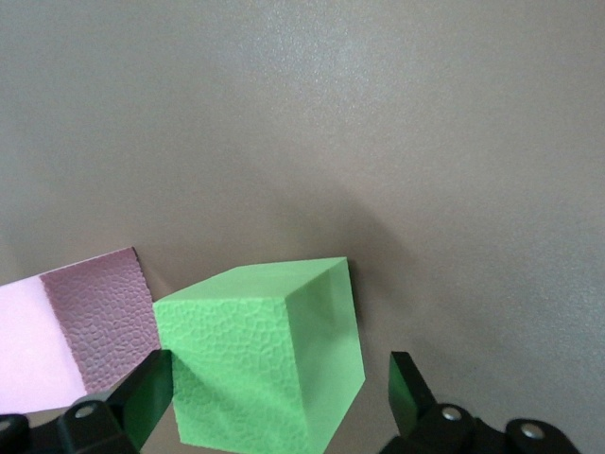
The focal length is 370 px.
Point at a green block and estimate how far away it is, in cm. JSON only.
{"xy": [261, 338], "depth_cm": 12.7}
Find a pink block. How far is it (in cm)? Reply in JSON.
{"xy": [78, 328], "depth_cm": 16.3}
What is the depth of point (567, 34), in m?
0.14
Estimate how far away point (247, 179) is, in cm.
18.2
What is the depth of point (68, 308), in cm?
16.1
